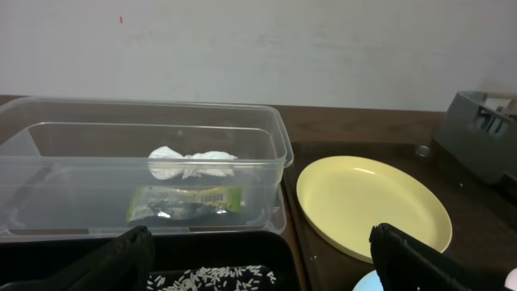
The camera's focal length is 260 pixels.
**Question:** How far into the scene is the pale-yellow plate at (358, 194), counting from the camera? I need it in centimeters. Answer in JSON.
**Answer:** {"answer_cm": 36.1}

**Question:** Which way is the pale-yellow plate from the fingertips, left or right, and how far? I need it in centimeters. Answer in JSON. Count right as positive.
**Answer:** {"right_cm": 13.4}

